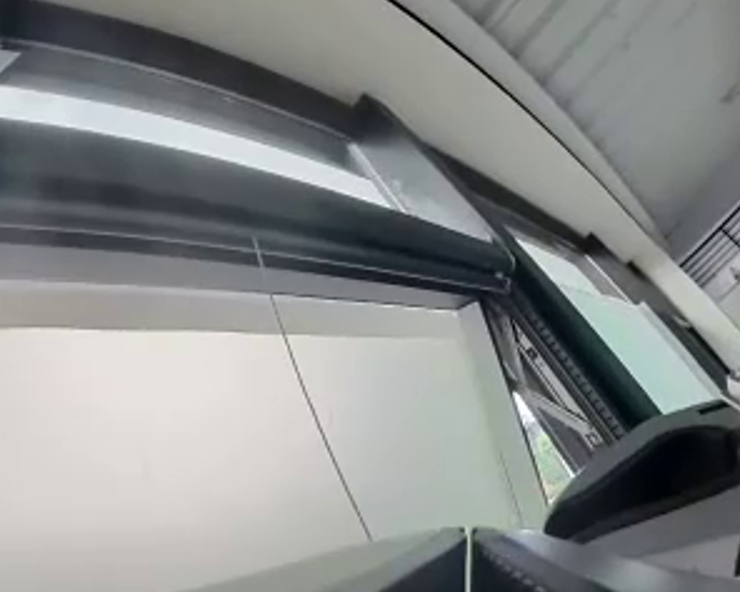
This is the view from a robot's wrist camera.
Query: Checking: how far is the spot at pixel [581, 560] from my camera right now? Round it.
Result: 6 centimetres.
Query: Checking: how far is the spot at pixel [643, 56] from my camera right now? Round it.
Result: 151 centimetres.
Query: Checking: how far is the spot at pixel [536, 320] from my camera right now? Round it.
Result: 53 centimetres.
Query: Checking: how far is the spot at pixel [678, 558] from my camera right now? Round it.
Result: 7 centimetres.
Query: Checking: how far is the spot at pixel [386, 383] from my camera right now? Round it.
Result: 47 centimetres.
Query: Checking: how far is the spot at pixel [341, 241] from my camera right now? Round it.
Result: 38 centimetres.
